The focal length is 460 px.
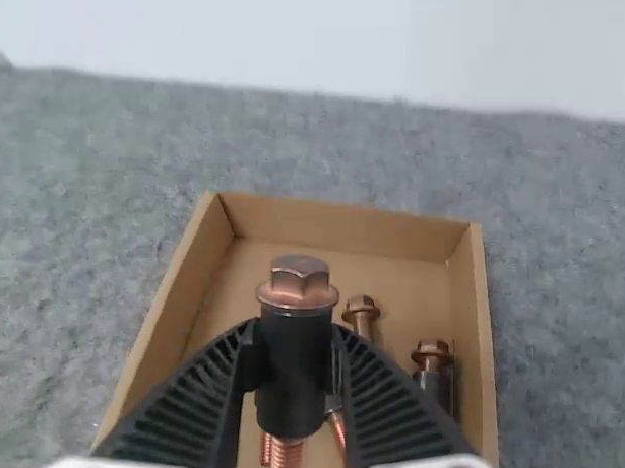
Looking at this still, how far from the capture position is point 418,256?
10.68 inches

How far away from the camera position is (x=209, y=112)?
0.363 meters

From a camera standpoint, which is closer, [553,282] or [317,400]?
[317,400]

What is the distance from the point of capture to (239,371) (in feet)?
0.344

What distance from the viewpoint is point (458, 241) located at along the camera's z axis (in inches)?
10.13

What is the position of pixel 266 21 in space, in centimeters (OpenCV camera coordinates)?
(-3.4, -15.8, 34.3)

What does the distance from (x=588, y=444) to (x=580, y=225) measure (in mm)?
130

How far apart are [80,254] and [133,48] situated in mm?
188

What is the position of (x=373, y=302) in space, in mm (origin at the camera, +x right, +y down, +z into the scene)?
(33, 37, 250)

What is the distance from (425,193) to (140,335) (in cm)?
19.5

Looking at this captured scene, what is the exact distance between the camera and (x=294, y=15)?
33.6 cm

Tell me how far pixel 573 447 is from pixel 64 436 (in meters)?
0.244

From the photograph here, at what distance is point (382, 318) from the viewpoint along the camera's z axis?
25.2 centimetres

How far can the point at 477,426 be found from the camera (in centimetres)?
19.5

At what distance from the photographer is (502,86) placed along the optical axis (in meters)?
0.355

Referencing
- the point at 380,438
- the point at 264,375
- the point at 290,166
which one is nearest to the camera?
the point at 380,438

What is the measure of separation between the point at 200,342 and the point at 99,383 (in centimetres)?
5.6

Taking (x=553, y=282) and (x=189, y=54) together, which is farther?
(x=189, y=54)

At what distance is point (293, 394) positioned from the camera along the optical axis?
0.114 m

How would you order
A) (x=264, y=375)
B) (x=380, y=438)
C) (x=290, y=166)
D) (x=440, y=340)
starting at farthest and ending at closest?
(x=290, y=166)
(x=440, y=340)
(x=264, y=375)
(x=380, y=438)

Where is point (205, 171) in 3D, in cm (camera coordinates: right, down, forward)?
(-7.6, -4.5, 32.5)

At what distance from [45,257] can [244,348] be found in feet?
0.771

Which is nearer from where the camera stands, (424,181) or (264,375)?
(264,375)
